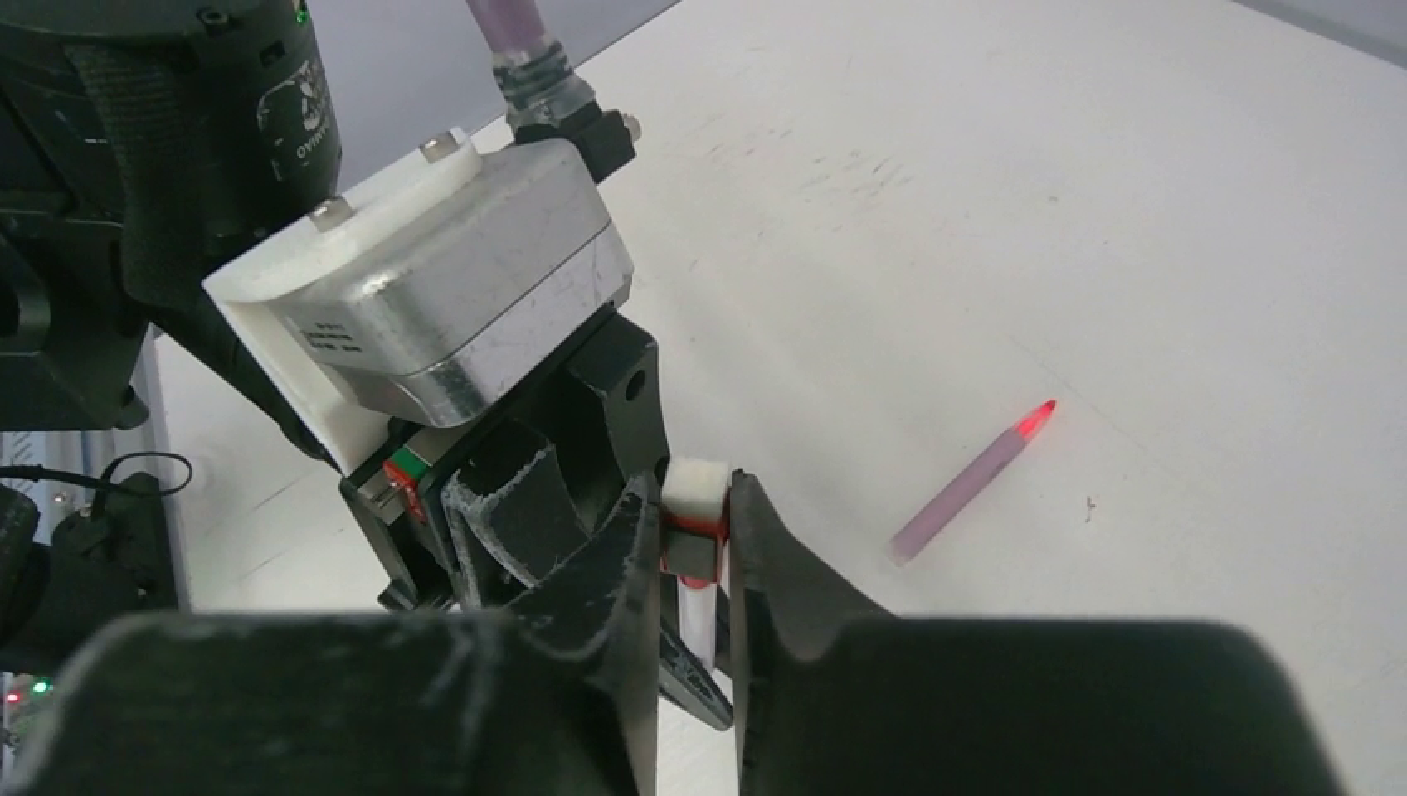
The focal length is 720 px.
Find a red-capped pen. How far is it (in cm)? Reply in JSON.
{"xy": [979, 473], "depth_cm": 31.9}
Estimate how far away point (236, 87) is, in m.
0.135
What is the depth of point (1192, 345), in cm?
32.8
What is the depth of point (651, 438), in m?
0.177
